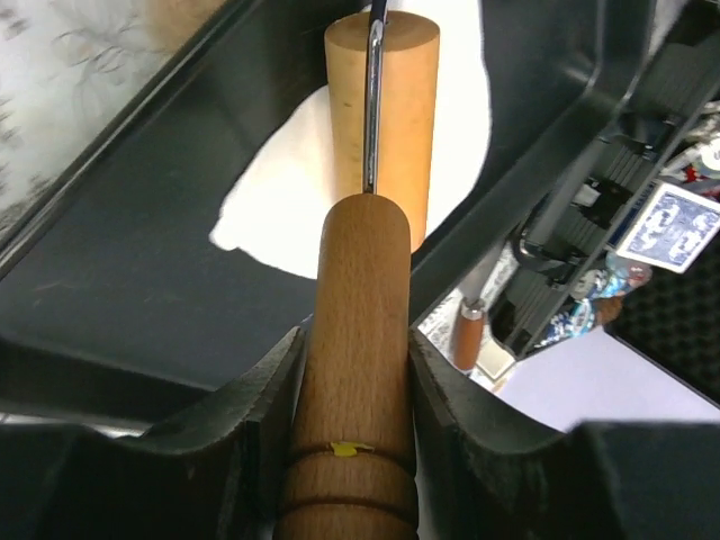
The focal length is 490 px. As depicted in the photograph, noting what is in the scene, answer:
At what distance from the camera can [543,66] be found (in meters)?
0.281

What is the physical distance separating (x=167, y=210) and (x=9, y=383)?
0.265 ft

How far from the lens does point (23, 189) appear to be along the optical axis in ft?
0.485

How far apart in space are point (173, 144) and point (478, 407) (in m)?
0.140

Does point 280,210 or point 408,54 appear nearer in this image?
point 408,54

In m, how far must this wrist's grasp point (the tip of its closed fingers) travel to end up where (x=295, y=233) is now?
0.095

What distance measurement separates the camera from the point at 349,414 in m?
0.102

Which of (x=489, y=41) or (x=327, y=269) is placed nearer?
(x=327, y=269)

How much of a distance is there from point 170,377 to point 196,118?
5.34 inches

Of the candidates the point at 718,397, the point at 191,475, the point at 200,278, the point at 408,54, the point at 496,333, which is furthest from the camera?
the point at 718,397

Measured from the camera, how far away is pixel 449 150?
0.842 feet

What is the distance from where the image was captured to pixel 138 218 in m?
0.180

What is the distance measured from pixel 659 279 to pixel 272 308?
1.615 ft

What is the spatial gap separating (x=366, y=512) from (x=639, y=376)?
0.663m

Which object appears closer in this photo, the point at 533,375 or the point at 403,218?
the point at 403,218

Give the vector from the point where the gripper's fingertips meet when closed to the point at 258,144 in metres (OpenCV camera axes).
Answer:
(-0.038, -0.070, 0.043)

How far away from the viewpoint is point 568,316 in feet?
1.531

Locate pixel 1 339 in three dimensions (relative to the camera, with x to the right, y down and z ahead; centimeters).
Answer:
(-12.7, 2.5, 16.9)

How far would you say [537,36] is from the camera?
10.28 inches

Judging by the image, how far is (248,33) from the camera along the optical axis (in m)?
0.162

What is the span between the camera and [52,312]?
18.1 cm

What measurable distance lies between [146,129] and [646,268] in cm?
49.1

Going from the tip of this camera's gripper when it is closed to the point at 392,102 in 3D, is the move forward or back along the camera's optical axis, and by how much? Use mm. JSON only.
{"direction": "forward", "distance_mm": 20}

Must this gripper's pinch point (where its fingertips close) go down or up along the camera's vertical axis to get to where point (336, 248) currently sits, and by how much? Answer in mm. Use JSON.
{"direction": "up", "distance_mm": 26}

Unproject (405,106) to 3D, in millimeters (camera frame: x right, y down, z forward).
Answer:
(16, -57, 171)

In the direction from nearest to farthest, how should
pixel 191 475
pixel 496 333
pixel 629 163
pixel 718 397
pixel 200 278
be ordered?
pixel 191 475, pixel 200 278, pixel 629 163, pixel 496 333, pixel 718 397

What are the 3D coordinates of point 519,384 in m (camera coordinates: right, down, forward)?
(0.248, 0.178, 0.756)
